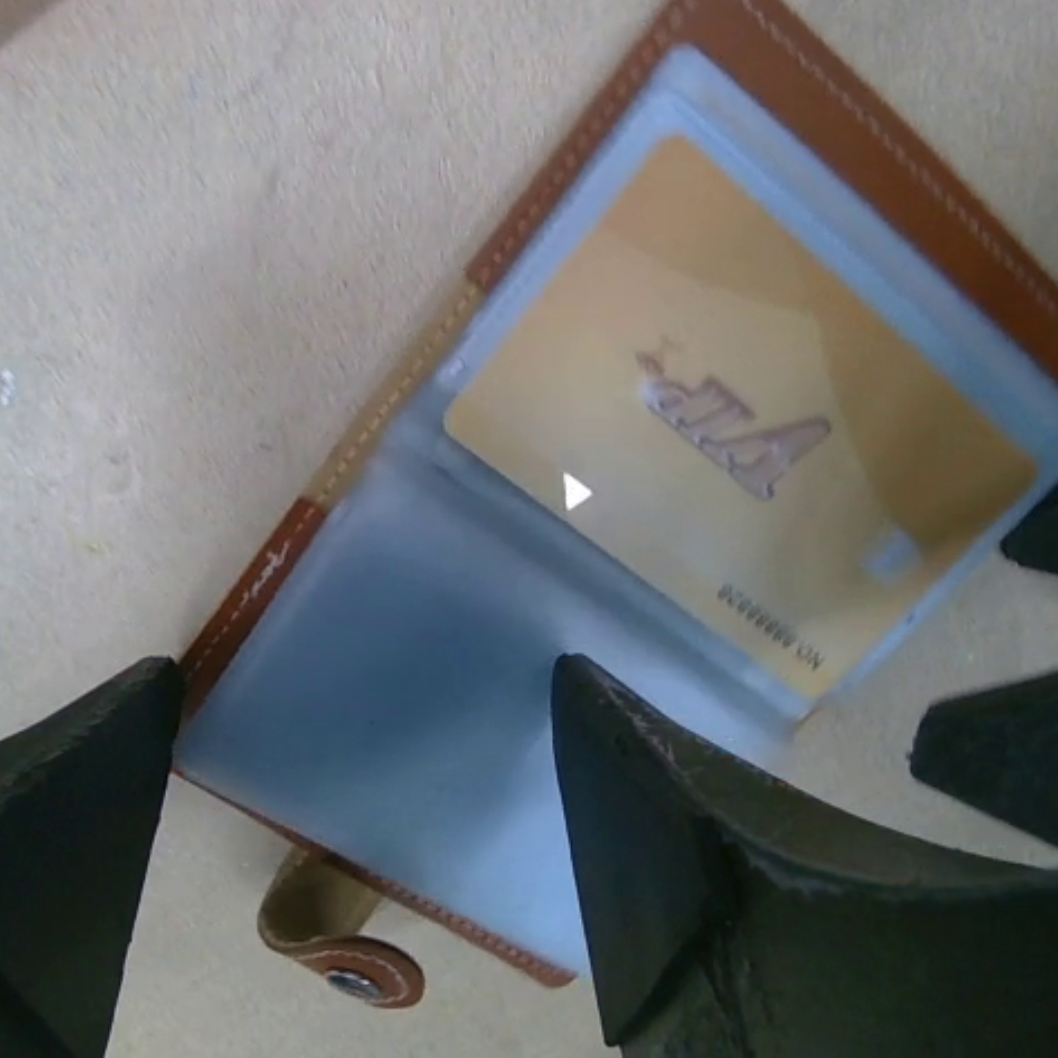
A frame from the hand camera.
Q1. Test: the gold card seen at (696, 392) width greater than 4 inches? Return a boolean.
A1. false

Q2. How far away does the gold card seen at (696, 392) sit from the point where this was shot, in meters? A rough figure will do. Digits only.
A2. 0.13

